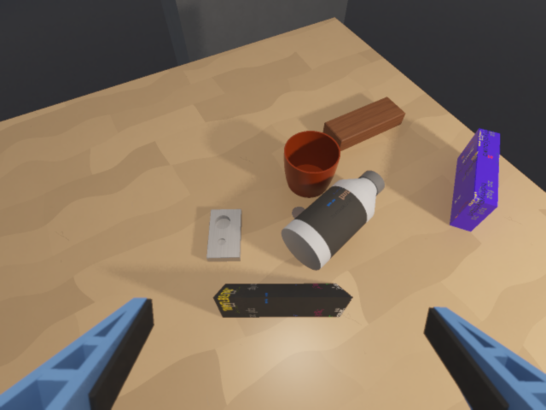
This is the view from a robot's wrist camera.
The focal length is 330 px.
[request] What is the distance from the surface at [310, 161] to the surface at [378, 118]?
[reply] 5 inches
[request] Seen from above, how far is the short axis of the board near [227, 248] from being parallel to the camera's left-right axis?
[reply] 2 deg
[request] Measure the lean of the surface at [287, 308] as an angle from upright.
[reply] 0 deg
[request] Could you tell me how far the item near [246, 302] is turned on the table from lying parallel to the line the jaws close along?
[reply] 1 deg
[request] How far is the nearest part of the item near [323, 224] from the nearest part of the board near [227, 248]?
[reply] 2 inches
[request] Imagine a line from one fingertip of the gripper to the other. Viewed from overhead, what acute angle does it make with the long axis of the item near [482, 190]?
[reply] 70 deg
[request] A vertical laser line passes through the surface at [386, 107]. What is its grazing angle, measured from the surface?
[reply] 90 deg
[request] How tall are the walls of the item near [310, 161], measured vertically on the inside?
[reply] 2 inches
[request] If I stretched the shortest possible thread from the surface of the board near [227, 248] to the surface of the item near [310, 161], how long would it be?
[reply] 3 inches
